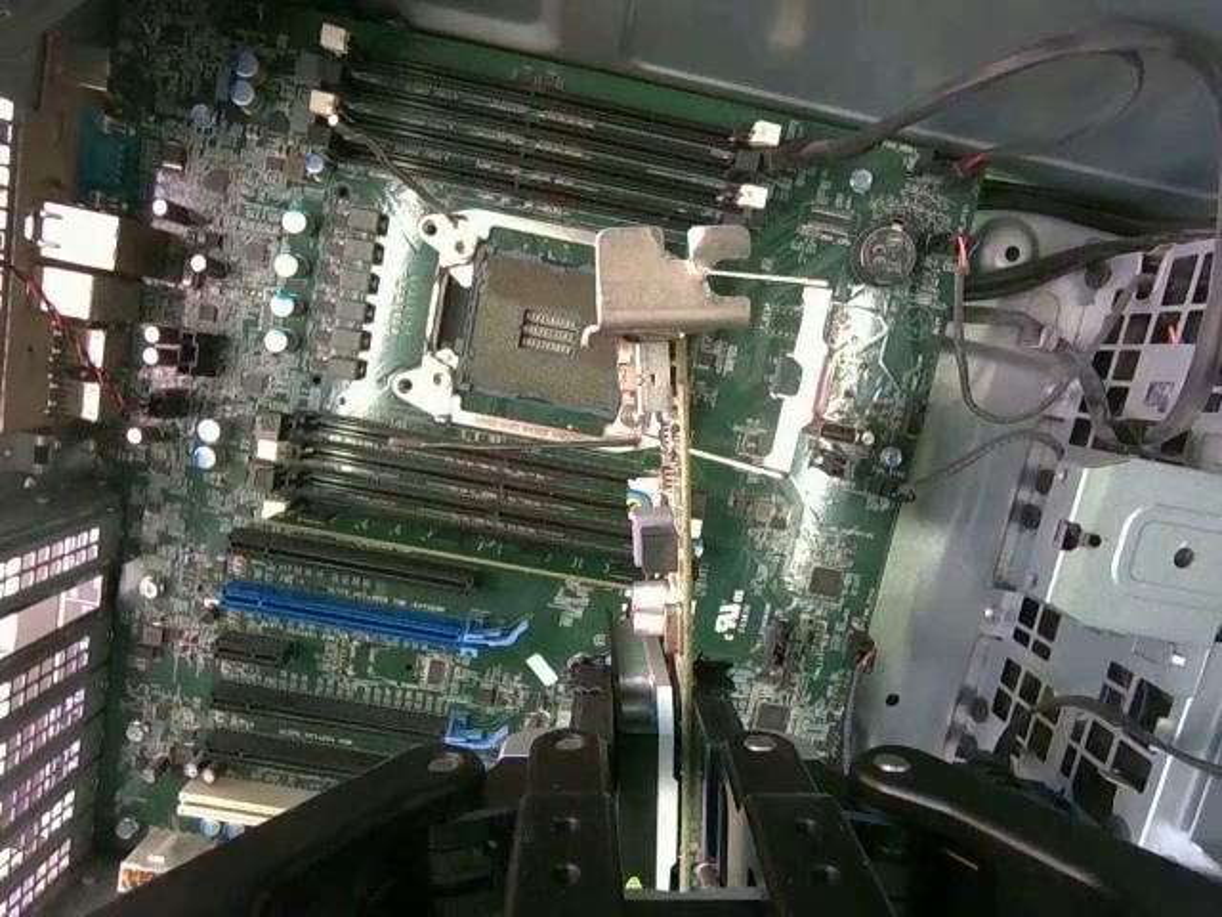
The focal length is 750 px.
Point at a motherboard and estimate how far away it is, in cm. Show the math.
Pixel: (516, 373)
Opposite edges: (137, 404), (883, 568)
Size in pixels = √((883 - 137)² + (568 - 404)²) = 764 px
Real size ≈ 27.5 cm
Depth = focal length · real size / size in pixels = 750 · 27.5 / 764 = 27.0 cm
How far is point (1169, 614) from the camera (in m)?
0.210
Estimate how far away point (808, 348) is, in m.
0.228
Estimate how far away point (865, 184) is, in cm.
26.6
